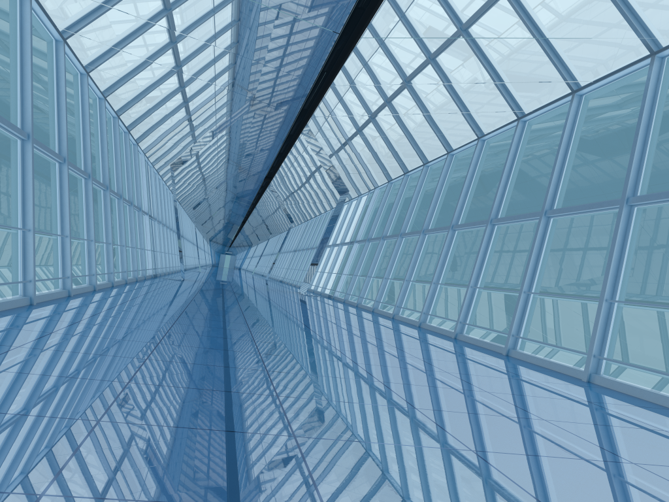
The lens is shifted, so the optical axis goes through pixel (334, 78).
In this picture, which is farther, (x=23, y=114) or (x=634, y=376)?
(x=634, y=376)

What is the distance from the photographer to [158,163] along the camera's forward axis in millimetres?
22259

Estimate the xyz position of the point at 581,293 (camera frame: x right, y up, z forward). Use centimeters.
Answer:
(1587, -1380, 3559)

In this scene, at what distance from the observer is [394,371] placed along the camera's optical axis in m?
5.56

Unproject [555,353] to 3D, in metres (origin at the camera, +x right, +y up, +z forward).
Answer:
(13.33, -16.55, 33.33)

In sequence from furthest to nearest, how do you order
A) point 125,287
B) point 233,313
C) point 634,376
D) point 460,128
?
point 634,376 > point 125,287 > point 460,128 > point 233,313

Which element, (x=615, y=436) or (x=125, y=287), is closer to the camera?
(x=615, y=436)

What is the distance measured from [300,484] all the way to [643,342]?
1710 inches

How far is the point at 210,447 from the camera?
262 centimetres

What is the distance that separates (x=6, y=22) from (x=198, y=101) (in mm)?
27177

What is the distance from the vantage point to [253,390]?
12.9ft

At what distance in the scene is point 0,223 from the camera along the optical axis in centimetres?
2294

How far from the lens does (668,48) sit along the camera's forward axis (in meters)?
7.98

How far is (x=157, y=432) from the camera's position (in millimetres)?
2747

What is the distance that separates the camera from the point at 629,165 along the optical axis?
25.0ft

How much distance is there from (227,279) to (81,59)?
21.4 metres

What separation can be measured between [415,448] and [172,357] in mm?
2638

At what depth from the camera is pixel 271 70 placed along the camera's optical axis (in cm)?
856

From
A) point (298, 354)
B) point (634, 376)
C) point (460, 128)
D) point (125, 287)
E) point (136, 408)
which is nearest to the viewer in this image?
point (136, 408)

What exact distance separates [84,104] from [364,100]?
665 centimetres

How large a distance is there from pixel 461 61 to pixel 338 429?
5503 millimetres

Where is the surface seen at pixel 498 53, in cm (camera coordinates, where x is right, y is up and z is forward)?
(228, 34, 767)

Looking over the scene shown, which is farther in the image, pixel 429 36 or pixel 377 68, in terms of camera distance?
pixel 377 68
